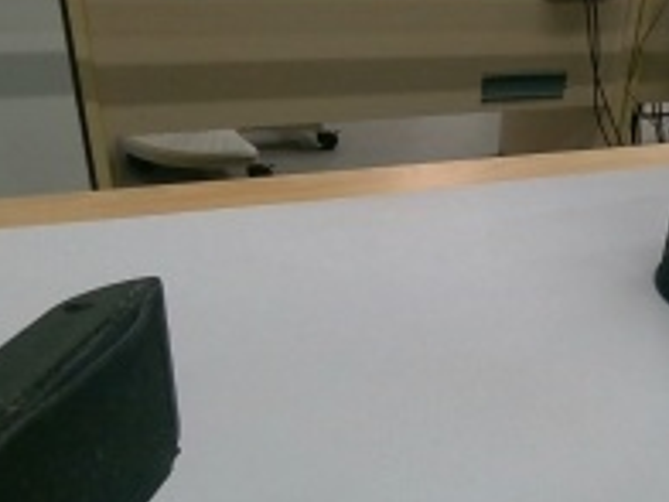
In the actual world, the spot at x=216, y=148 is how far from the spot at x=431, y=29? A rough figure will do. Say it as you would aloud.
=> seventy-five centimetres
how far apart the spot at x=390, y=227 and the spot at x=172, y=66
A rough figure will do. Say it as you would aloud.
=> one hundred eleven centimetres
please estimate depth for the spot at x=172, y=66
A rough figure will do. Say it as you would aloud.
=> one hundred forty-four centimetres
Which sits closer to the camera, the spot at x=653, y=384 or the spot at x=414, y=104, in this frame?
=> the spot at x=653, y=384
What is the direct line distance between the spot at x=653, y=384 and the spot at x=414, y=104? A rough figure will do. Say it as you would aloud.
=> one hundred thirty-six centimetres
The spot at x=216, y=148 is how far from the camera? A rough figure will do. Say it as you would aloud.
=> two hundred four centimetres
